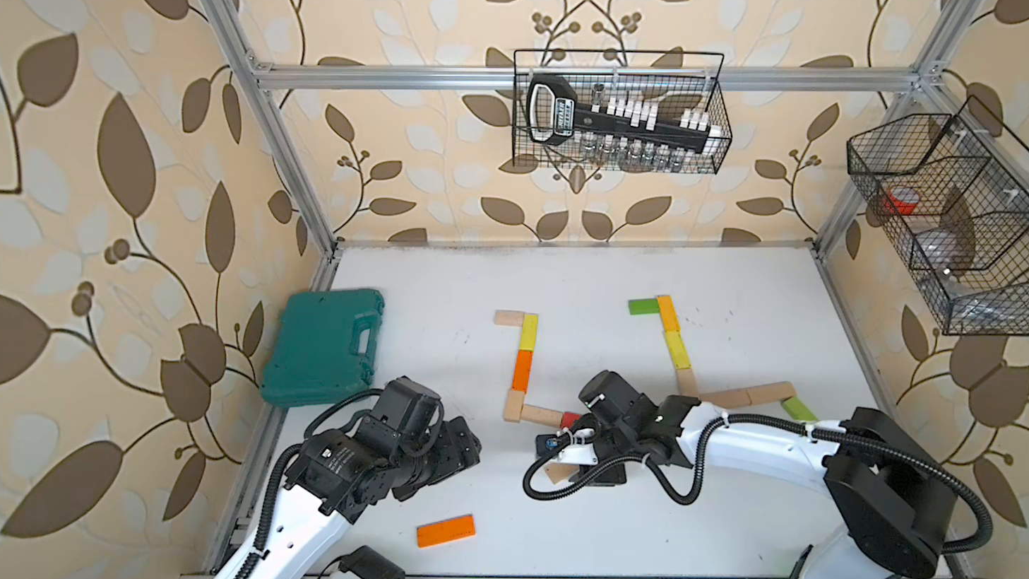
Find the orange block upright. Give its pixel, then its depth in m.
(520, 377), 1.006 m
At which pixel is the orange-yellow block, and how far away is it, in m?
(667, 306), 1.101 m
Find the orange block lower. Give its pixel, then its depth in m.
(461, 527), 0.830 m
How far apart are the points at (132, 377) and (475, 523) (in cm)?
52.6
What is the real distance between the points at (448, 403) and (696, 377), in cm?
47.5
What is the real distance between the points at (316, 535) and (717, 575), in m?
0.610
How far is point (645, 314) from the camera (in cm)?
110.3
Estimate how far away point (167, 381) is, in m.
0.744
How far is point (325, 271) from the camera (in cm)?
124.5
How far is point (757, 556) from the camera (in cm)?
80.3
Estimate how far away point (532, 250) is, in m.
1.230
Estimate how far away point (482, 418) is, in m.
0.951
